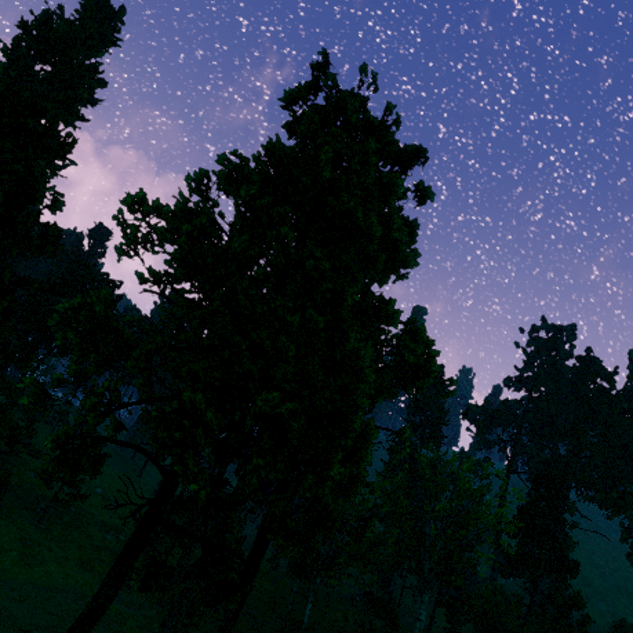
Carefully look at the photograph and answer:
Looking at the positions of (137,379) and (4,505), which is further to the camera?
(4,505)

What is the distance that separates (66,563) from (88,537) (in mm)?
8407

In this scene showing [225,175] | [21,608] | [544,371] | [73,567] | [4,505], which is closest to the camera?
[225,175]

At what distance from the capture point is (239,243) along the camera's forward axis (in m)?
12.0

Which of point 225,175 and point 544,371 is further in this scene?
point 544,371

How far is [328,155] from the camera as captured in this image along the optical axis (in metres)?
13.5

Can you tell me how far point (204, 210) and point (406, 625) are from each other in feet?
214

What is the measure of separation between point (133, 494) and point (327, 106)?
66856 mm

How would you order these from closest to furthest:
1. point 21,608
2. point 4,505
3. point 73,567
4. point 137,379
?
point 137,379 < point 21,608 < point 73,567 < point 4,505

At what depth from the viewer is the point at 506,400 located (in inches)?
2946

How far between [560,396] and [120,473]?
76.4m

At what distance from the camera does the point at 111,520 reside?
52351 millimetres

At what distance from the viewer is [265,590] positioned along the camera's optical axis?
180 ft

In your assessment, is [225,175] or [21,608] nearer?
[225,175]

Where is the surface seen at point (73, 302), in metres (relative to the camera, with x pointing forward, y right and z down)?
(12.14, -6.17, -0.33)

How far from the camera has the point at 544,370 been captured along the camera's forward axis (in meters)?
73.2

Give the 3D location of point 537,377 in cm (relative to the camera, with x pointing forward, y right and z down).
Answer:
(7242, 3849, 1046)

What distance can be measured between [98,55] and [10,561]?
212 feet

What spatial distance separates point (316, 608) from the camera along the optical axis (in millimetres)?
52857

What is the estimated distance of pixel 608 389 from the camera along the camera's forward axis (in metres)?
67.2

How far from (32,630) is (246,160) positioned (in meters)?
31.3

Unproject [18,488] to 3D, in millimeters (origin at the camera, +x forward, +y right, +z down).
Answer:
(46027, -29039, 17132)

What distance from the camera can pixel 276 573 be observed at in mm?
64177
